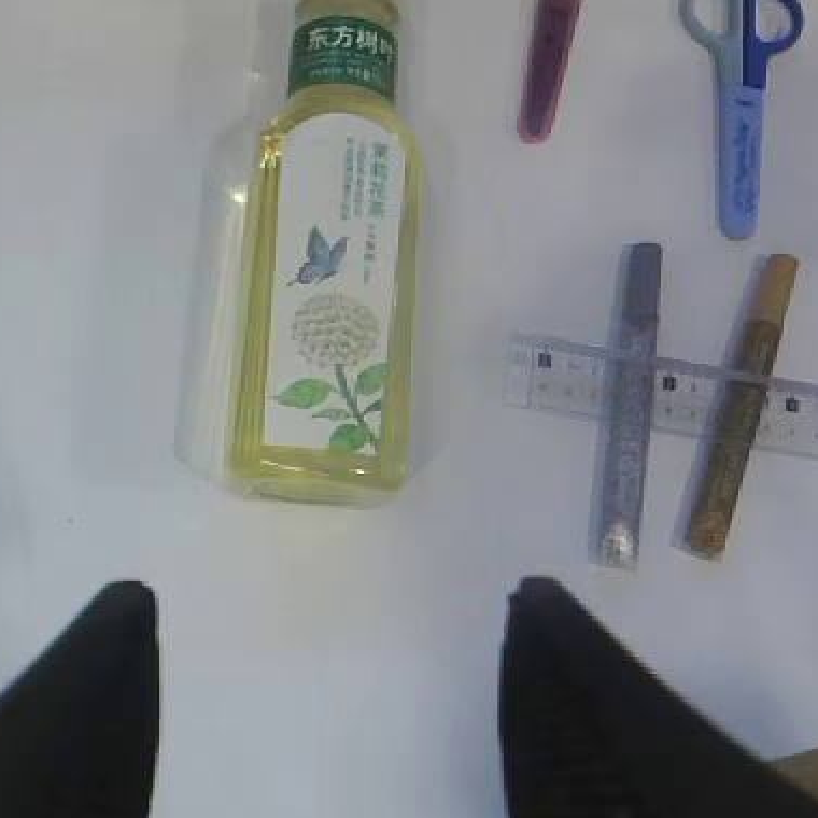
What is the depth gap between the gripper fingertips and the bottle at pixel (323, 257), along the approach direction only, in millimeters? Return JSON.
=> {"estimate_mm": 238}
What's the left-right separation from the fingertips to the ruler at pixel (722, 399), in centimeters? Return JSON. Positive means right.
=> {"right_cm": 16}
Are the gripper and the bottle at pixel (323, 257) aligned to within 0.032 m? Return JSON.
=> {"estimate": true}
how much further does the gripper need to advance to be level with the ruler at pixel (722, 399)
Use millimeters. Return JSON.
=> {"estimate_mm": 283}
